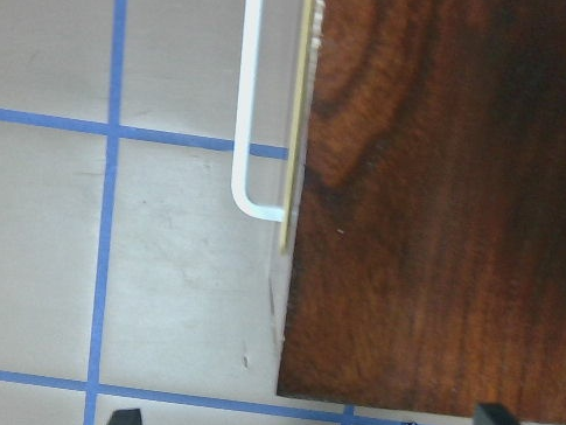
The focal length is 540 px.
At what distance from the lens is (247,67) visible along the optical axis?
299mm

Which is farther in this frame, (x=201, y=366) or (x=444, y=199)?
(x=201, y=366)

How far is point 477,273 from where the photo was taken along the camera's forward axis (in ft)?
0.884

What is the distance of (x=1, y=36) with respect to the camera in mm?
440

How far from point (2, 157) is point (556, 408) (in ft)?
1.458

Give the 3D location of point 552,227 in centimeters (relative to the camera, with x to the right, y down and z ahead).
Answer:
(13.0, 0.7, 26.7)

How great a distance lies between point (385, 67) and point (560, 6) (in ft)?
0.269

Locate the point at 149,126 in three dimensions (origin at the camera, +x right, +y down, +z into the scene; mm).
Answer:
(-113, -73, 457)

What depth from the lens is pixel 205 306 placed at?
0.485 m

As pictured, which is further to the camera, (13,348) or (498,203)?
(13,348)

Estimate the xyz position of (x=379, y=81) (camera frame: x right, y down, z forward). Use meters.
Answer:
(0.044, -0.060, 0.251)

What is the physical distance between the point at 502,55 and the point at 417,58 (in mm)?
39

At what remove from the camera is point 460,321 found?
0.274 metres

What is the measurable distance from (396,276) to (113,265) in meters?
0.293

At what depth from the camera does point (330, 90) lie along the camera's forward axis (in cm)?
25.1

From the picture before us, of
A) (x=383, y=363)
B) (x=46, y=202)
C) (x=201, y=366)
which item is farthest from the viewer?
(x=201, y=366)

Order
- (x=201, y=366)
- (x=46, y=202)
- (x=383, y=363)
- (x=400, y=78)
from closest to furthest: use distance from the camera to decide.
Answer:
(x=400, y=78) → (x=383, y=363) → (x=46, y=202) → (x=201, y=366)

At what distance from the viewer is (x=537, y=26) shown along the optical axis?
250 millimetres

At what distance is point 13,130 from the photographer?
0.453m

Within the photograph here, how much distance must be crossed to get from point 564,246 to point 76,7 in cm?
39.5

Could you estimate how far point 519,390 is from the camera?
28.1cm

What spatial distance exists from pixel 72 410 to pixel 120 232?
0.586 ft

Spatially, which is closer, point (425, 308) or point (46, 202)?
point (425, 308)
